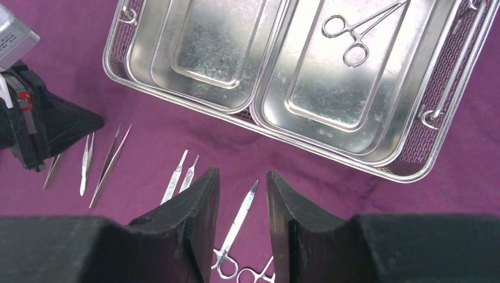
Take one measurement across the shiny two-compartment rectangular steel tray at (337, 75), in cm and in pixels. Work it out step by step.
True span ≈ 30.5 cm
Edges: (142, 91), (463, 91)
Span in pixels = 463 - 142 = 321 px
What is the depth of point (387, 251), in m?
0.031
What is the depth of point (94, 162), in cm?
35.4
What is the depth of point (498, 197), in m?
0.279
